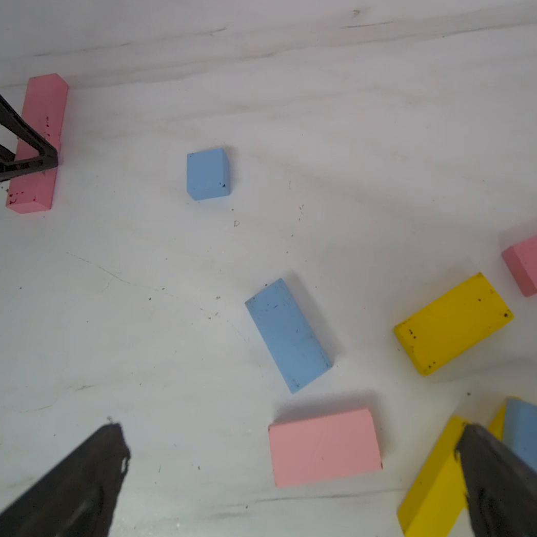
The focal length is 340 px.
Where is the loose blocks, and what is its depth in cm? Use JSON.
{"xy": [454, 324], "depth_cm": 20.0}
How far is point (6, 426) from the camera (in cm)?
23.6
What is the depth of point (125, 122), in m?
0.30
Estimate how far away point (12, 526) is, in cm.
6.3
